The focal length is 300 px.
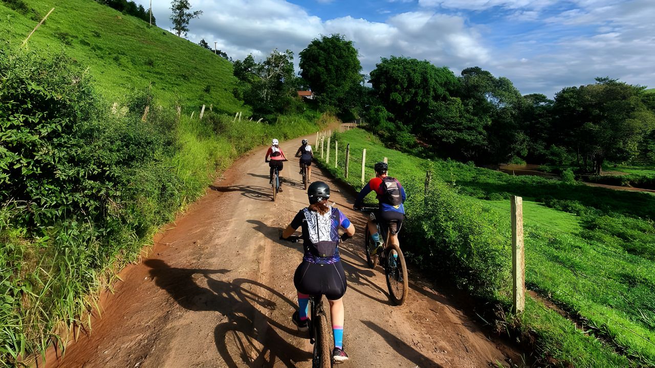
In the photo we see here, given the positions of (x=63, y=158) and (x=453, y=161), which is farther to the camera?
(x=453, y=161)

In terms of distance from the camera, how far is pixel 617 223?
42.7 ft

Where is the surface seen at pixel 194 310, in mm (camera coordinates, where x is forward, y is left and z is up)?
(4258, 1874, -1781)

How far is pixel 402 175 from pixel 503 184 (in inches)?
402

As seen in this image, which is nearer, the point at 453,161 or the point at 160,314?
the point at 160,314

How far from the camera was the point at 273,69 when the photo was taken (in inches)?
1045

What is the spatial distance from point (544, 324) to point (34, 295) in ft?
20.4

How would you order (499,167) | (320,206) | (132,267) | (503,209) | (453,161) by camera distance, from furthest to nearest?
(499,167), (453,161), (503,209), (132,267), (320,206)

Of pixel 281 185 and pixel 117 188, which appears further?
pixel 281 185

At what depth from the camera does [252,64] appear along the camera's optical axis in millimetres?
26688

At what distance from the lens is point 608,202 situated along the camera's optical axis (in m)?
17.0

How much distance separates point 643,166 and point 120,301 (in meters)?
50.2

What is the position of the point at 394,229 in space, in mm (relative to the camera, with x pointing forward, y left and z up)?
(4785, -1063, -716)

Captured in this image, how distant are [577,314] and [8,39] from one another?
30.7 feet

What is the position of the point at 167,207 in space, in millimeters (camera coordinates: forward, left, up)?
(7523, 3973, -578)

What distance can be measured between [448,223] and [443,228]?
0.17 meters

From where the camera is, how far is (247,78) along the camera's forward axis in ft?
87.0

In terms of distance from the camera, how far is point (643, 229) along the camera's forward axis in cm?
1263

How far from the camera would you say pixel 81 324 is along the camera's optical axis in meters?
4.11

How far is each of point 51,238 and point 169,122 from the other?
7.07 metres

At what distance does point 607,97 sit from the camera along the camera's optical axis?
103 ft

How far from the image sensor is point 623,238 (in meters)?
11.3

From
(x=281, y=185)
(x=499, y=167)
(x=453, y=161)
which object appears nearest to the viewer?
(x=281, y=185)
